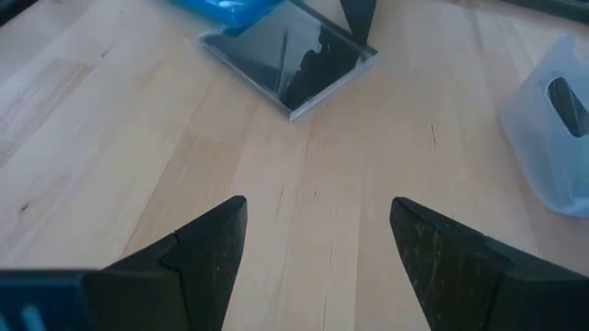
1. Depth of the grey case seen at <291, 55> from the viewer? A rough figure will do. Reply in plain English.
12 inches.
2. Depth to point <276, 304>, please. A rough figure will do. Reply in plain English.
7 inches.
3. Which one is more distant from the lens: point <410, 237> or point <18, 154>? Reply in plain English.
Point <18, 154> is more distant.
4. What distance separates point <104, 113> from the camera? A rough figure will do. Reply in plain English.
I'd say 9 inches.
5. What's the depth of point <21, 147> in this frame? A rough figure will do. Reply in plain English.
The depth is 8 inches.
